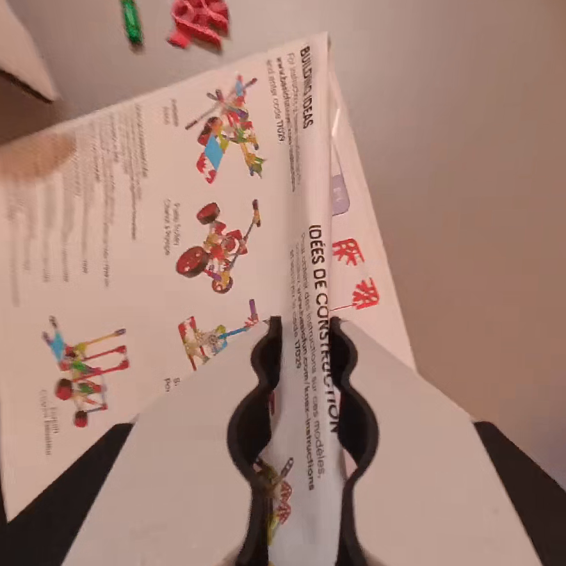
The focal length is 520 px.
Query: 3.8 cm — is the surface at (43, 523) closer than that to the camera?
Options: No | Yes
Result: No
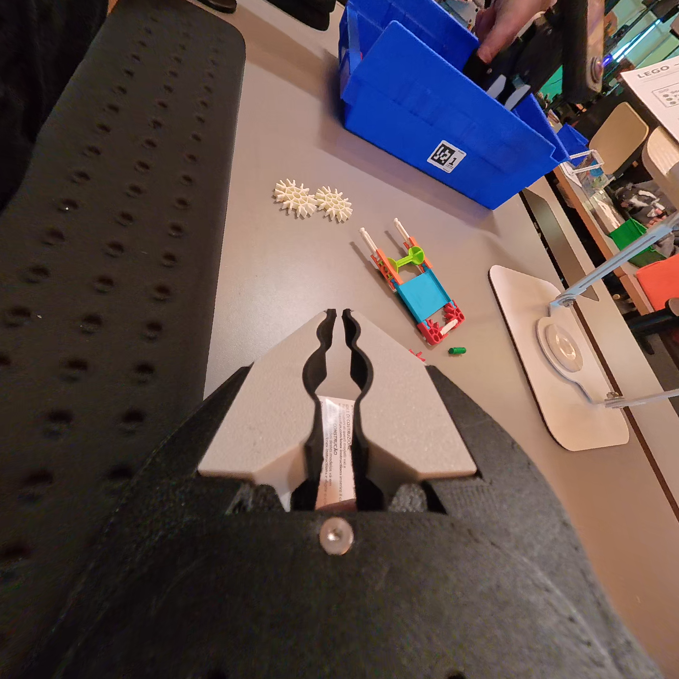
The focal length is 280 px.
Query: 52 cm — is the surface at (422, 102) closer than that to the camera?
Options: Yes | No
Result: Yes
